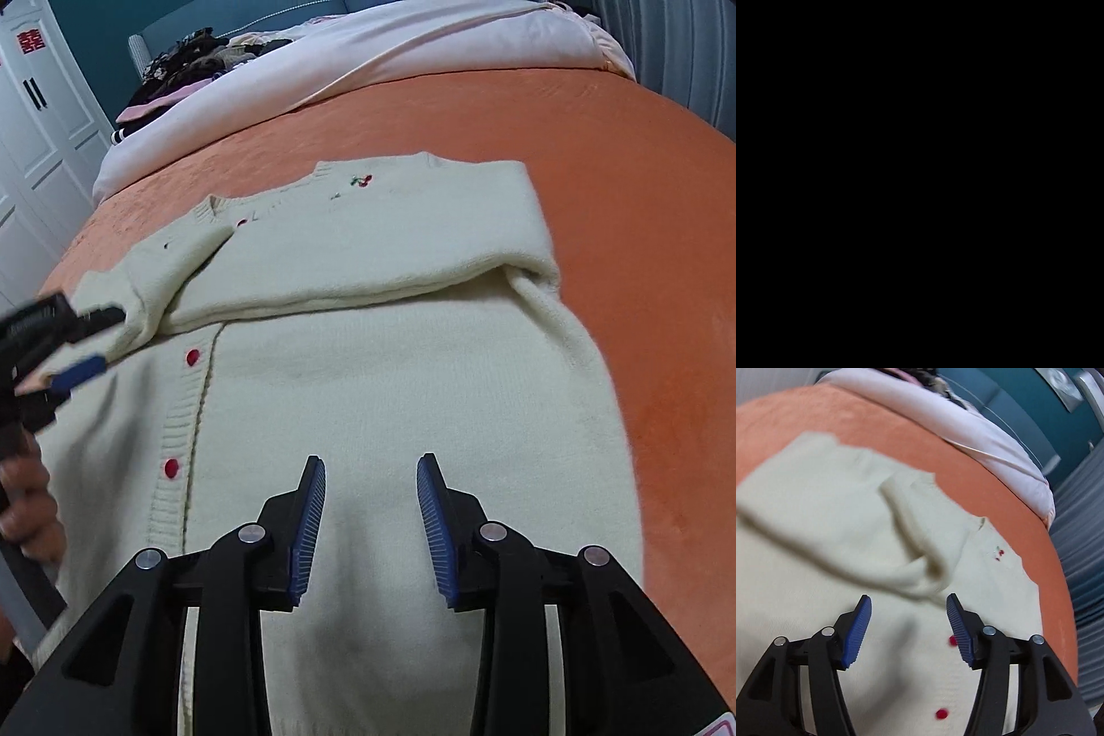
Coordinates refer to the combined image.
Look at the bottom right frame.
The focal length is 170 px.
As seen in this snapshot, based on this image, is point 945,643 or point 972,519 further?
point 972,519

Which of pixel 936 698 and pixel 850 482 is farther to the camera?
pixel 850 482

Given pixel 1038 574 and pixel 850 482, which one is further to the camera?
pixel 1038 574

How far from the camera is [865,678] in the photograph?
0.104 m

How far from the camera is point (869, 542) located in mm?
163

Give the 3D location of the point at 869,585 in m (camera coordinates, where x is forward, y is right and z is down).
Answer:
(0.147, -0.044, 0.029)

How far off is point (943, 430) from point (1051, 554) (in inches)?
34.51

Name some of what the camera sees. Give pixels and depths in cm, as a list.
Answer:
- sleeve cuff (931, 572): 17.4 cm

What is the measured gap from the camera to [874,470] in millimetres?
225

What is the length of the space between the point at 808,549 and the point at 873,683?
0.404ft

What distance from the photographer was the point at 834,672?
49mm

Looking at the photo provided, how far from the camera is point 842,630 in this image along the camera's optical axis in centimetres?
7.4

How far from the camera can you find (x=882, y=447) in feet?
0.993

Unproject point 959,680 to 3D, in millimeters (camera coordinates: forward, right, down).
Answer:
(143, 44, 134)

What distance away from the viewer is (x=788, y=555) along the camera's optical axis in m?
0.114

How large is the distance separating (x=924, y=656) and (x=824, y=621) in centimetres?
9.4

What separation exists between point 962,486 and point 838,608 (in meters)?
0.403

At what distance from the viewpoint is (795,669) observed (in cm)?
5.1
